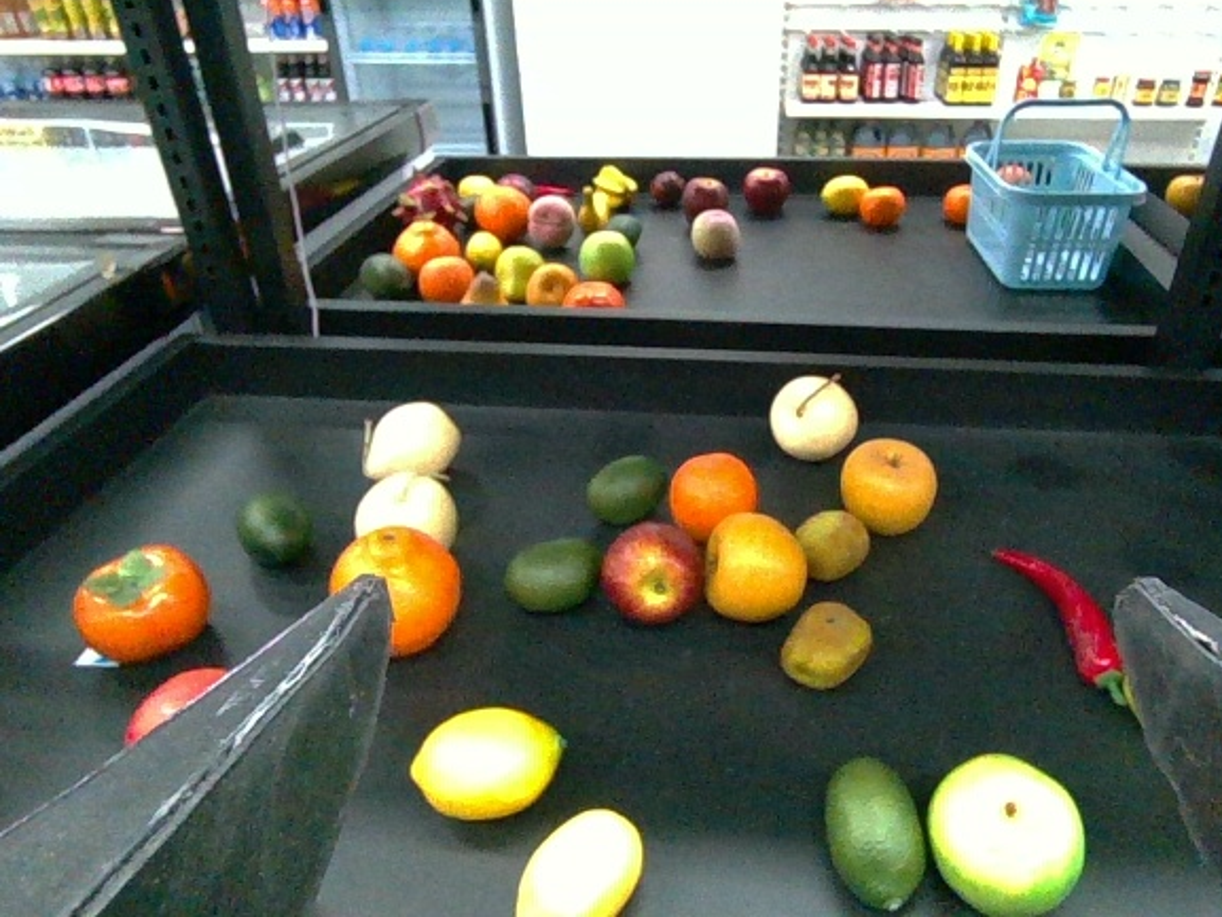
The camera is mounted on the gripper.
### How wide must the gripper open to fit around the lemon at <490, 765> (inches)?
3.3 inches

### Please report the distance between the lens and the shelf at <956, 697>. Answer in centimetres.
61.6 centimetres

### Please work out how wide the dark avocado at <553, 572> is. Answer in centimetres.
7.6 centimetres

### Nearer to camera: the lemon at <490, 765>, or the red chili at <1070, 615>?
the lemon

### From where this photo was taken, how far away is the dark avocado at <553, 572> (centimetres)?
68.4 centimetres

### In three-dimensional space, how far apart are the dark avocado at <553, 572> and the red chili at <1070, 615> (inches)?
16.2 inches

